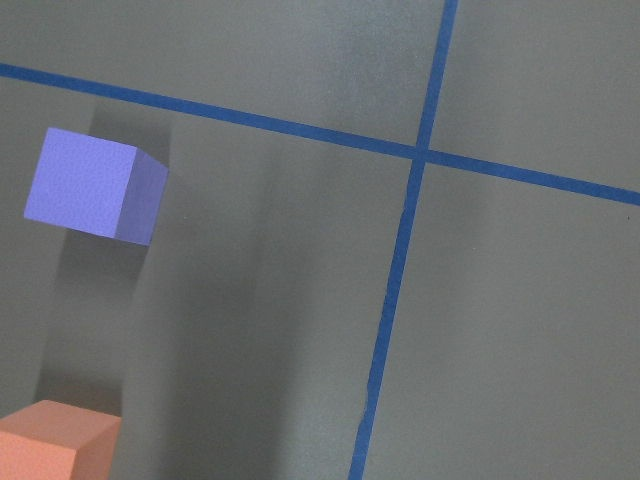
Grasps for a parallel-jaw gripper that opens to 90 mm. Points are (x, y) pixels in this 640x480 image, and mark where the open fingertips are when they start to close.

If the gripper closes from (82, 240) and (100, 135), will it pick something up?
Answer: Yes

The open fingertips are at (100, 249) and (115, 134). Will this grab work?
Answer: Yes

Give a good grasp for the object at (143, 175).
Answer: [[90, 243], [121, 140]]

